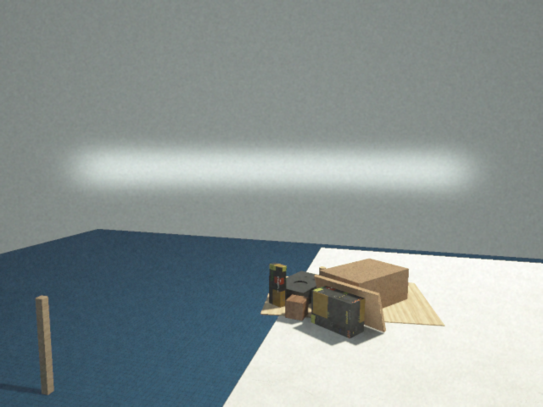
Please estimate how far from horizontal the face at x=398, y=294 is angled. 90°
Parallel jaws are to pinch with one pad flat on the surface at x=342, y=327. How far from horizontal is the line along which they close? 0°
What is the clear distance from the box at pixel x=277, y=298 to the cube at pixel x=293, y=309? 32 mm
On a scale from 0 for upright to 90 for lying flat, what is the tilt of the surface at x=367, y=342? 90°
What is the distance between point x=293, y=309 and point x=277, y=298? 81 mm
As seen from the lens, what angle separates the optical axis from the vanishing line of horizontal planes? 7°
